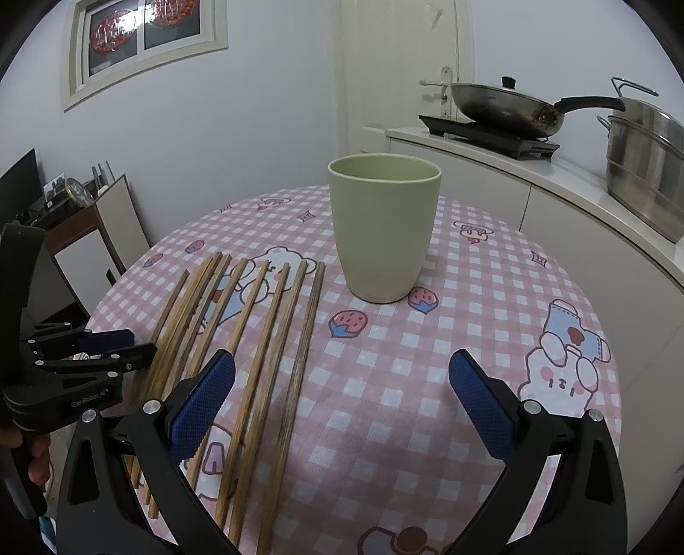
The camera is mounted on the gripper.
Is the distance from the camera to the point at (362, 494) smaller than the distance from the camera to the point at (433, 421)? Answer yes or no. Yes
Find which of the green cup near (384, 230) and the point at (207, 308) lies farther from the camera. The point at (207, 308) is the farther one.
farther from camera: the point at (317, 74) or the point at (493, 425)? The point at (317, 74) is deeper.
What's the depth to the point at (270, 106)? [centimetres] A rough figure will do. About 125 centimetres.
